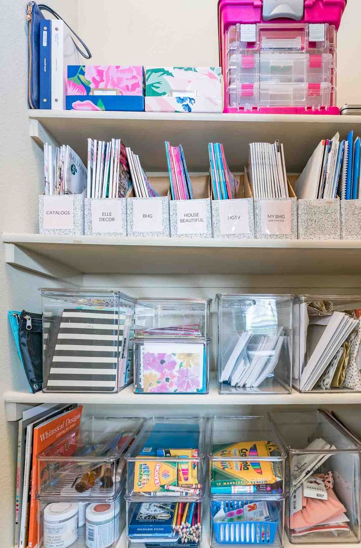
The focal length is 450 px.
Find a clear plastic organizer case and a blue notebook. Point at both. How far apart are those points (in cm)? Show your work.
Clear plastic organizer case: at (281, 66), depth ≈ 118.1 cm
Blue notebook: at (45, 64), depth ≈ 111.5 cm
Offset across the image ≈ 59.5 cm
Depth offset = 118.1 - 111.5 = 6.6 cm
Total distance = sqrt(offset across the image^2 + depth offset^2) = sqrt(59.5^2 + 6.6^2) = 59.9 cm
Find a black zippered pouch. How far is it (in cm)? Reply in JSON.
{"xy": [29, 345], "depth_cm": 106.7}
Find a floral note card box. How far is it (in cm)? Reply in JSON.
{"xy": [183, 89], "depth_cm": 112.4}
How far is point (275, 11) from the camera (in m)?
1.136
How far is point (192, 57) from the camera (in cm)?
145.4
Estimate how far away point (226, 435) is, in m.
1.273
